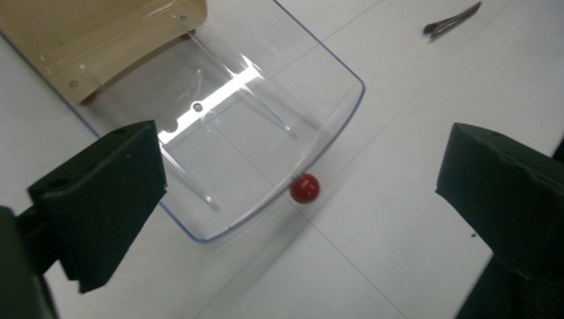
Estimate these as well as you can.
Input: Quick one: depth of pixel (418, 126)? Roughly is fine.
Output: 23 cm
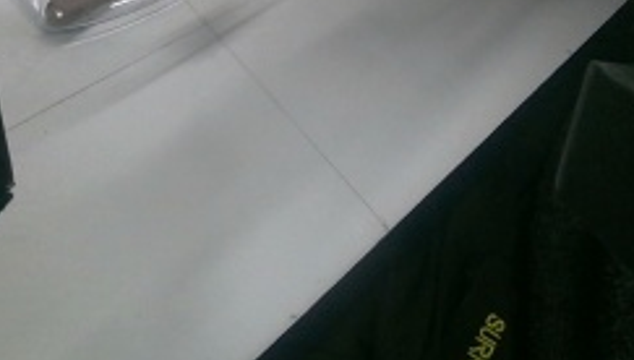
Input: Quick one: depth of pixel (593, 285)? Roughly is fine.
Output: 26 cm
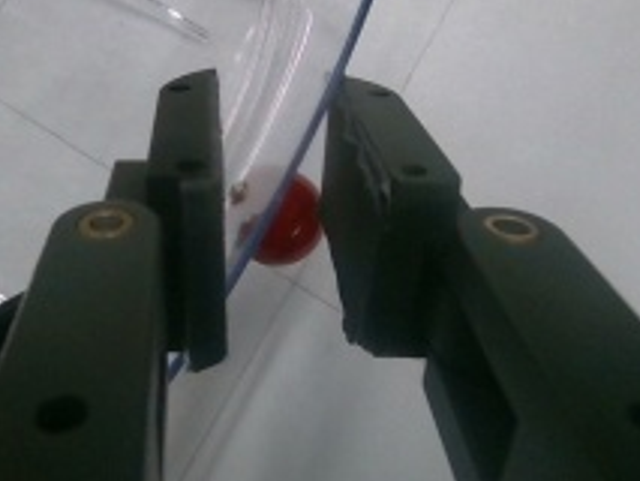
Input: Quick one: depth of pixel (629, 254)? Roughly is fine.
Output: 16 cm
